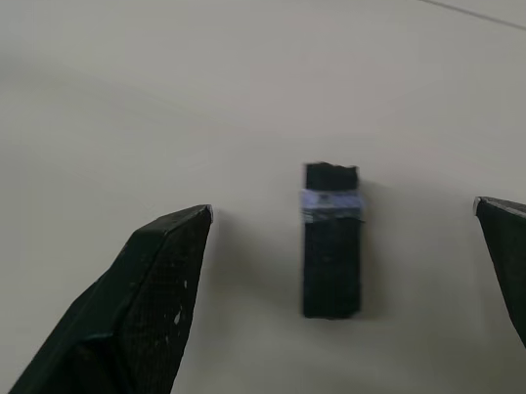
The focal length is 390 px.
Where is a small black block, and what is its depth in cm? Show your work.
Pixel: (331, 240)
Edges: (331, 164), (331, 319)
Size in the image = 319 − 164 = 155 px
True size ≈ 3.7 cm
Distance = focal length × true size ÷ size in the image = 390 × 3.7 ÷ 155 = 9.3 cm
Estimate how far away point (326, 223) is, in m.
0.092
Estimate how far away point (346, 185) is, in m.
0.097
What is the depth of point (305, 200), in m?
0.095
